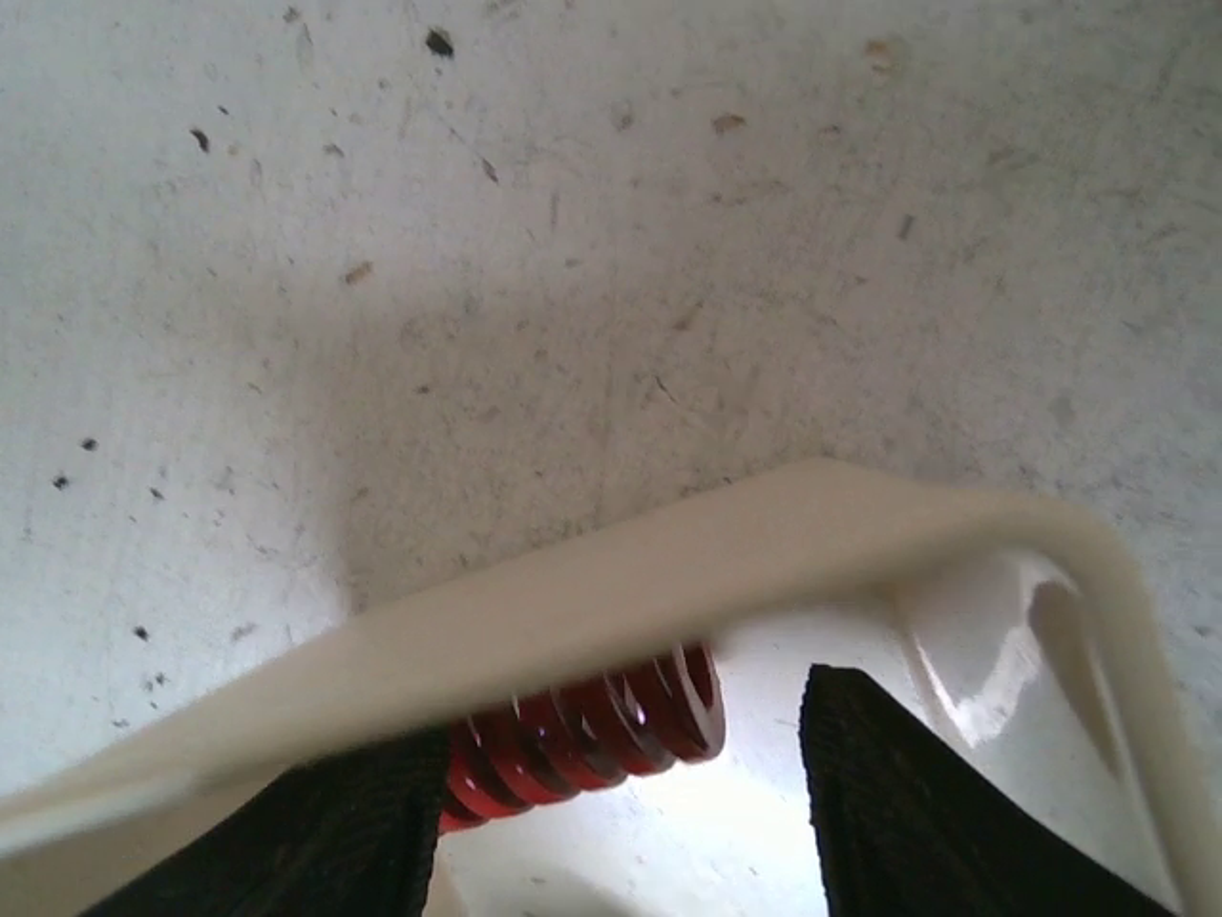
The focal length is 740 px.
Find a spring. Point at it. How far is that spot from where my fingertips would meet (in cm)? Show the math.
Where the fingertips would meet: at (612, 711), depth ≈ 9.6 cm
Spring: at (558, 744), depth ≈ 10.8 cm
Ahead = object depth - fingertip depth = 10.8 - 9.6 = 1.2 cm
Right of the fingertips ≈ -0.8 cm
Down from the fingertips ≈ 0.9 cm
Distance = sqrt(ahead^2 + right^2 + down^2) = sqrt(1.2^2 + (-0.8)^2 + 0.9^2) = 1.7 cm
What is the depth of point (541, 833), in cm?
13.1
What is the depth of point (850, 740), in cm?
8.3
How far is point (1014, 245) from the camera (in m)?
0.106
